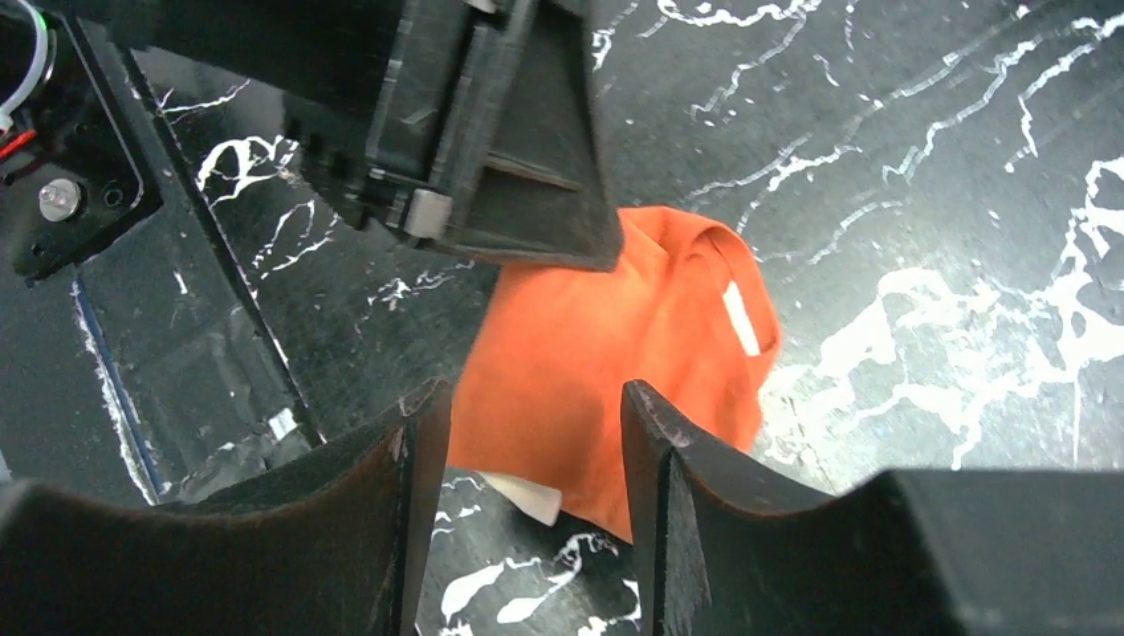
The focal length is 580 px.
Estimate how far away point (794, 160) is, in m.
0.206
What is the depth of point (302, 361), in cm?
22.3
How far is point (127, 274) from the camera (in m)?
0.247
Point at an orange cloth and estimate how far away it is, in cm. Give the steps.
Position in the image: (587, 330)
Endpoints: (568, 510), (683, 212)
Span in pixels = √((683 - 568)² + (510 - 212)²) = 319 px
Physical span ≈ 10.5 cm
Distance = focal length × physical span / span in pixels = 580 × 10.5 / 319 = 19.1 cm
